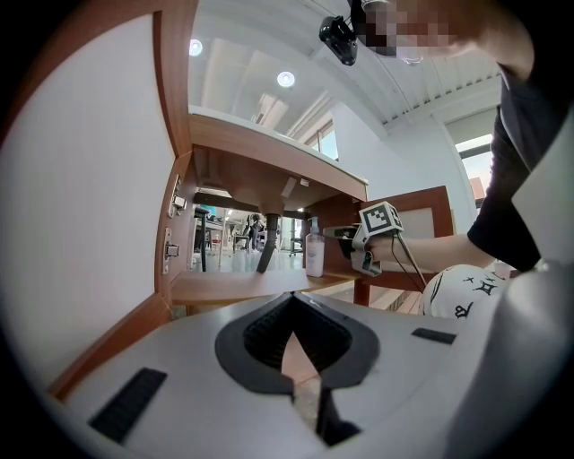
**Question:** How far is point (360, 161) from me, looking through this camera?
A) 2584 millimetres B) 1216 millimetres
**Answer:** A

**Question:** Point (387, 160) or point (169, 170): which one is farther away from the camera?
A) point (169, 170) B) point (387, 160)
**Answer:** B

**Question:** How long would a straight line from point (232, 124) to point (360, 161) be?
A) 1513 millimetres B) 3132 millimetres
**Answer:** B

